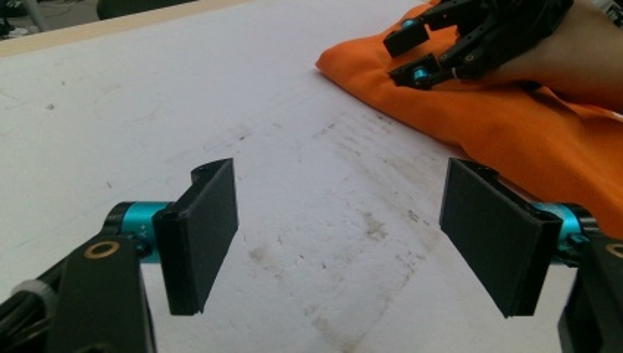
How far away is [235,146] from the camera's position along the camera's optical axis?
0.242m

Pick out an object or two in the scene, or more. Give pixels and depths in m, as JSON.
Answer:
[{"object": "cloth", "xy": [516, 140], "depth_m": 0.233}]

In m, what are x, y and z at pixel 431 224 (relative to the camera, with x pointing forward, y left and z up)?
(0.215, -0.081, -0.032)

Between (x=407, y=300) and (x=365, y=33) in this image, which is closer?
(x=407, y=300)

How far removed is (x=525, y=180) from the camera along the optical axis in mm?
235

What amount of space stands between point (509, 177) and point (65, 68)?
0.384m

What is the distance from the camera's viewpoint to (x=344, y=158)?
247 millimetres

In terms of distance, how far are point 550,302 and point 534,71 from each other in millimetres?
168

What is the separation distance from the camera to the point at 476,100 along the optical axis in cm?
25.0

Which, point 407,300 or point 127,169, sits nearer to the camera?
point 407,300

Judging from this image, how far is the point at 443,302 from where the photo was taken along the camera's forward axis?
181mm

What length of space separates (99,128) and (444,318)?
0.266m

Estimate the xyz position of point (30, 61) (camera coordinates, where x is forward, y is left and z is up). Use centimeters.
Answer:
(28.2, 25.0, 10.3)

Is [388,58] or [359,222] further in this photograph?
[388,58]

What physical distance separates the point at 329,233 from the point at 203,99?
164 mm

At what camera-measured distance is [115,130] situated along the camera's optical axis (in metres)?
0.238

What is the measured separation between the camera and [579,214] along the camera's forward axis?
0.080 metres

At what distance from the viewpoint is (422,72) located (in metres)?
0.272
